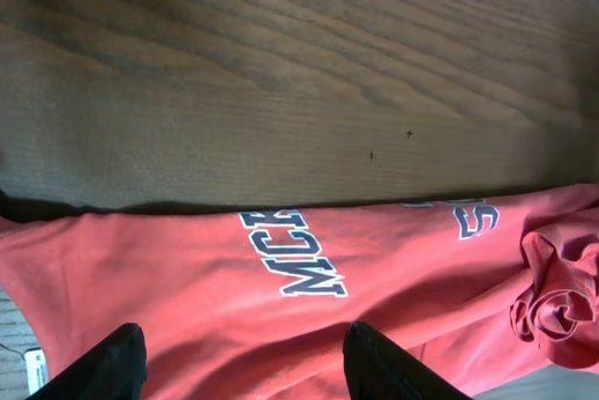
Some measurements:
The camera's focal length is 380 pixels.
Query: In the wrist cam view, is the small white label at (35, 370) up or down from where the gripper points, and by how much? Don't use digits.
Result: Down by ten centimetres.
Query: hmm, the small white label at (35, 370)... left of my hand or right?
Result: Left.
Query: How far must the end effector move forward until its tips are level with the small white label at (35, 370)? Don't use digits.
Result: Eight centimetres.
